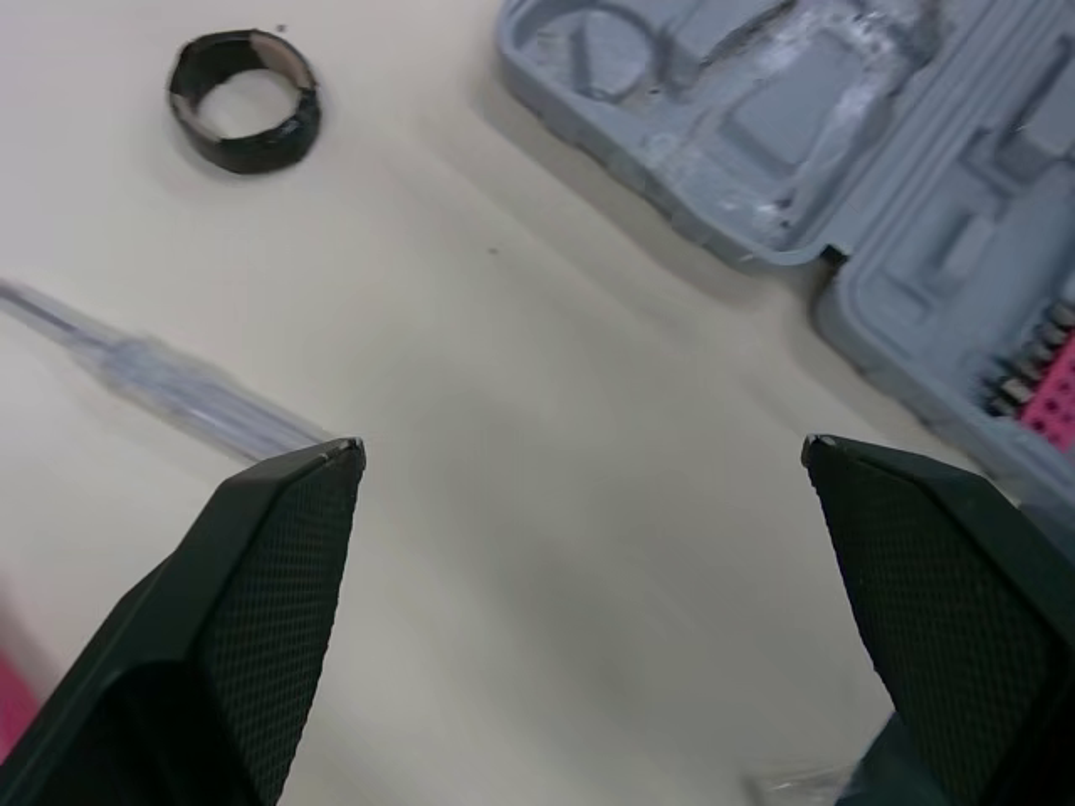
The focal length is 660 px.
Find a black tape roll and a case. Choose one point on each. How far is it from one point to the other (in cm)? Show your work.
Black tape roll: at (214, 57), depth ≈ 19.6 cm
Case: at (891, 138), depth ≈ 20.8 cm
Gap in the image plane ≈ 21.0 cm
Depth gap = 20.8 - 19.6 = 1.2 cm
Straight-line distance = sqrt(gap in the image plane^2 + depth gap^2) = sqrt(21.0^2 + 1.2^2) = 21.0 cm
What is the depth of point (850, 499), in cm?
8.9
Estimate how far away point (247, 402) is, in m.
0.183
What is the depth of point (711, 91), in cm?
21.1
